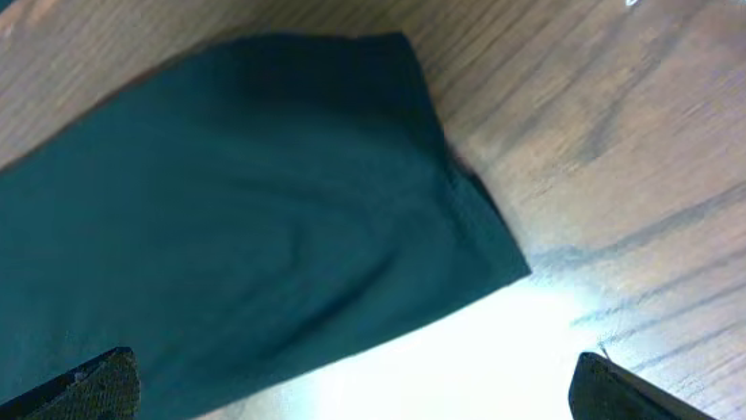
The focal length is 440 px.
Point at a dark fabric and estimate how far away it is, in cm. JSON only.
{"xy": [247, 225], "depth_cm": 18.6}
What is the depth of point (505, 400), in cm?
18.9
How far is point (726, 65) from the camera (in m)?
0.15
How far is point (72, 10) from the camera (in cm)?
17.8
